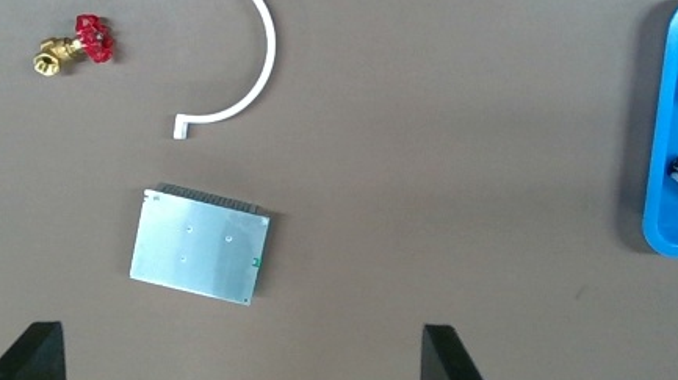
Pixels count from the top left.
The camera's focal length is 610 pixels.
Query: Does the grey box located at (201, 240) fit in 0.092 meters of space side to side? Reply YES or NO.
Result: NO
